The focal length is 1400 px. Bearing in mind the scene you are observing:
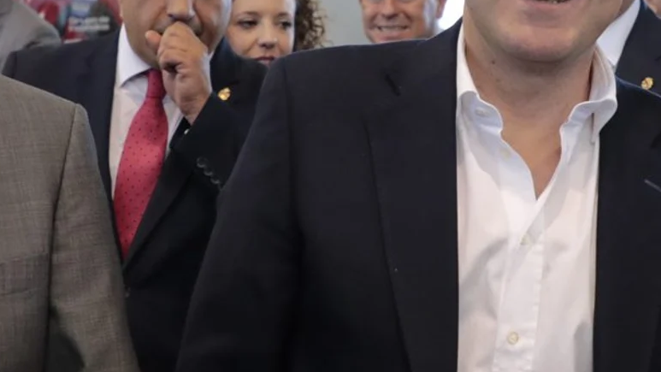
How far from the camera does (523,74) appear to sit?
6.07 feet

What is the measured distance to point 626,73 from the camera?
11.2 feet

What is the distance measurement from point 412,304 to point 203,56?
1174mm

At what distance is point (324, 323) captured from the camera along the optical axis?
180cm

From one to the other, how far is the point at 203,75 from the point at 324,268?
107 centimetres

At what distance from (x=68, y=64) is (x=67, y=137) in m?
1.19

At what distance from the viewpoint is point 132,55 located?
2959 millimetres

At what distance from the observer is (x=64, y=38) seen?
747 centimetres

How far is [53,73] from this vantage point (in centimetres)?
302

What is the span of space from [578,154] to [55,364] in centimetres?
75

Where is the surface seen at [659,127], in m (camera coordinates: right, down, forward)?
(0.45, -0.08, 1.91)

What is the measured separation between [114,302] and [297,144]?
0.32 metres

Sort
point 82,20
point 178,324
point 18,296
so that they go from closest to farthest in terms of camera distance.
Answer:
point 18,296 < point 178,324 < point 82,20

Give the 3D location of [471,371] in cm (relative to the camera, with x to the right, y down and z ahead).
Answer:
(18, 23, 176)

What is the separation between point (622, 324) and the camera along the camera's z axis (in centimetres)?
177

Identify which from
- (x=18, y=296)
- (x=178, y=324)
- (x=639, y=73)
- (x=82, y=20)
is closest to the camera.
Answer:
(x=18, y=296)

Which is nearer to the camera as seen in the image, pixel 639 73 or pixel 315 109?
pixel 315 109

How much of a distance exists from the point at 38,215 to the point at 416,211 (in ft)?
1.59

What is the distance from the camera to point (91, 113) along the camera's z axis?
2.89 m

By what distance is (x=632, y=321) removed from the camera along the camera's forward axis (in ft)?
5.82

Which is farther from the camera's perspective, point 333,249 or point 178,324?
point 178,324

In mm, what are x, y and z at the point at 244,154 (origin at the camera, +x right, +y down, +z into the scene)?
(-114, -42, 1858)

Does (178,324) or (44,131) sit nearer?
(44,131)
